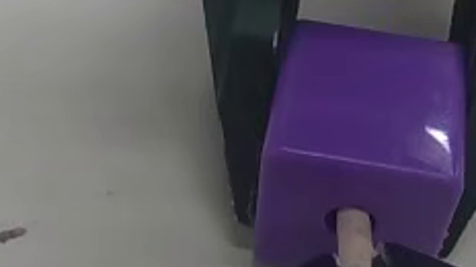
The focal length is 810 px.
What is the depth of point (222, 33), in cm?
12.0
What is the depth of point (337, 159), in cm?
11.4
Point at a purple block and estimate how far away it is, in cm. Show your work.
Position in the image: (366, 122)
Endpoints: (265, 142), (463, 160)
Size in the image = sqrt((463 - 265)^2 + (160 - 142)^2) = 199 px
True size: about 2.8 cm
Depth = focal length * true size / size in the image = 810 * 2.8 / 199 = 11.4 cm
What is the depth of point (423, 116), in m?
0.12
